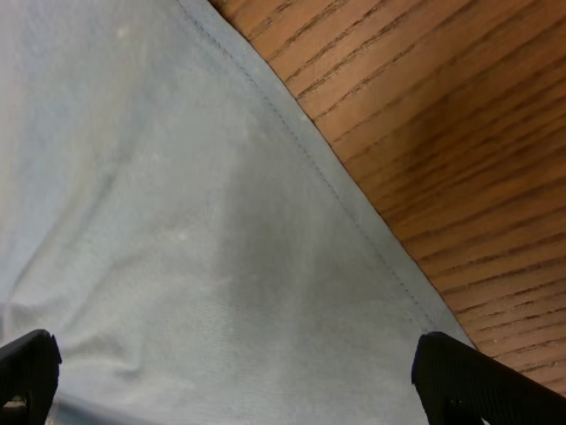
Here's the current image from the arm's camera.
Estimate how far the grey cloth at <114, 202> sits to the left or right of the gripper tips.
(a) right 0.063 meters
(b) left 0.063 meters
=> b
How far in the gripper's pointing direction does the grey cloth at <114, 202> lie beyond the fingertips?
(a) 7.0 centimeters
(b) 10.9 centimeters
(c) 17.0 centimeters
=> b
